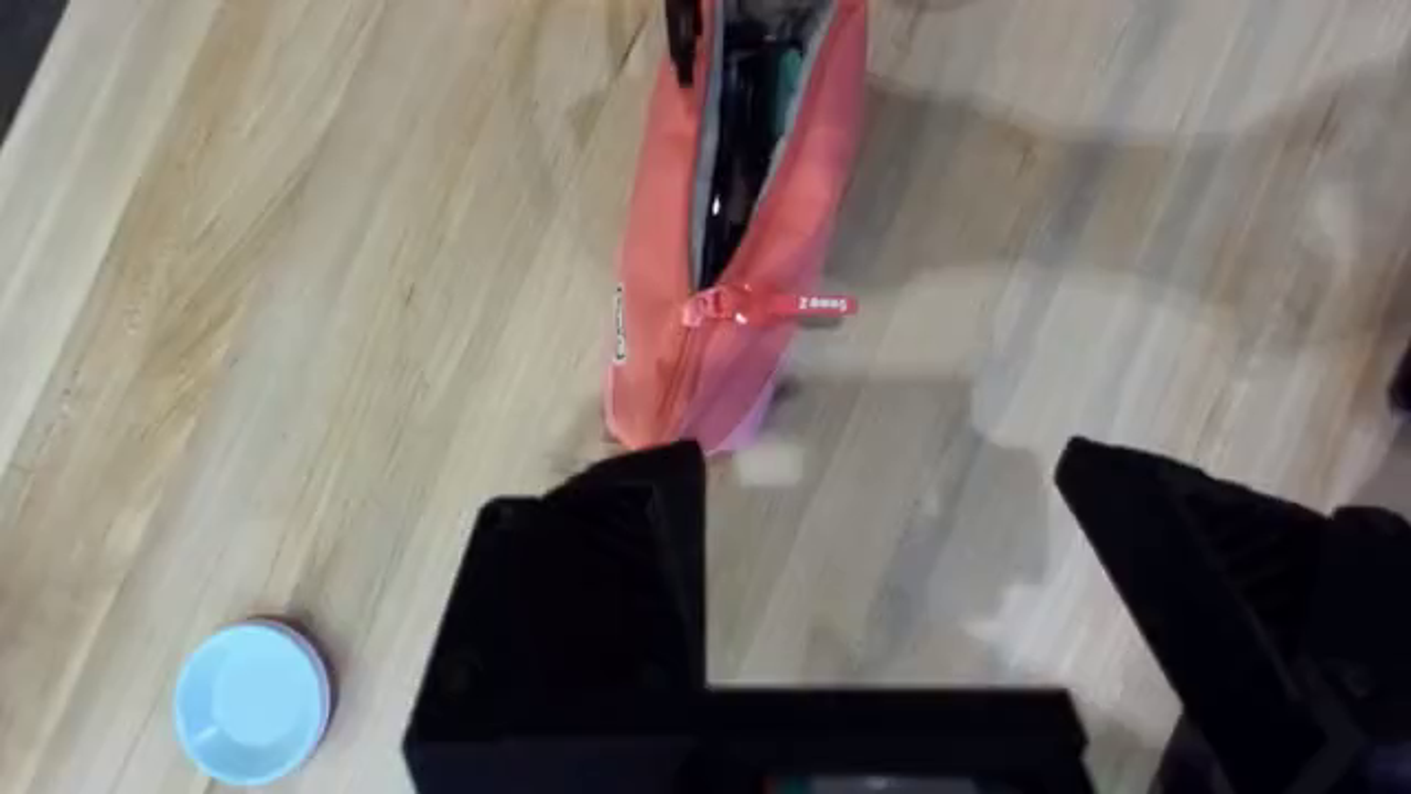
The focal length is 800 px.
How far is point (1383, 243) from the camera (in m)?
0.385
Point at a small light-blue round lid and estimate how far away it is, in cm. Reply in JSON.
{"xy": [252, 704], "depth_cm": 41.2}
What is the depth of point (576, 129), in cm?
42.5
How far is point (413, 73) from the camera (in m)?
0.436
